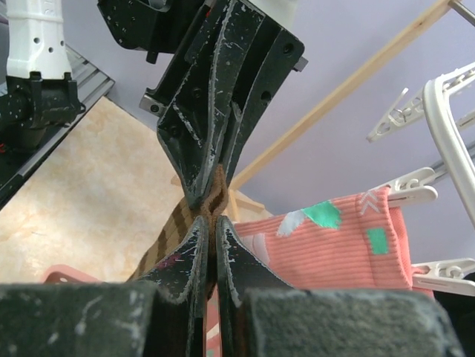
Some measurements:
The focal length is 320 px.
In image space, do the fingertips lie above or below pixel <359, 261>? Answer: Above
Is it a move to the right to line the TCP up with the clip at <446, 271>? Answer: Yes
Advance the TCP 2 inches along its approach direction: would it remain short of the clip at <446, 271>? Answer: No
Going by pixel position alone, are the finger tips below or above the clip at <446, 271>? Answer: Above
